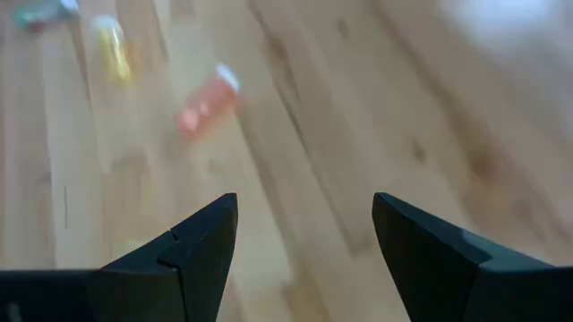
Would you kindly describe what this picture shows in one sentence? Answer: A blurry view past a gripper's dark fingers shows a light wooden surface with small red, yellow and green objects lying towards the upper left.
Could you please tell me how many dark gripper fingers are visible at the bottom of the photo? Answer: There are two dark gripper fingers visible.
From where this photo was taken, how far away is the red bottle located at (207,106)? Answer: The camera is 25.6cm from the red bottle located at (207,106).
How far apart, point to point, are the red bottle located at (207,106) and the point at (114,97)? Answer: 10.2cm or so.
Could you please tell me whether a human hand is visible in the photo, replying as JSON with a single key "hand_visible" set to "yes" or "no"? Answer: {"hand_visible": "no"}
